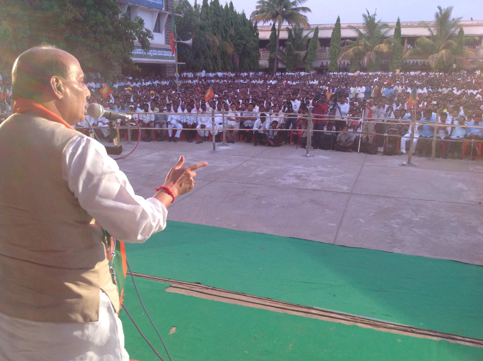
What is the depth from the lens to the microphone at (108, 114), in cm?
212.7
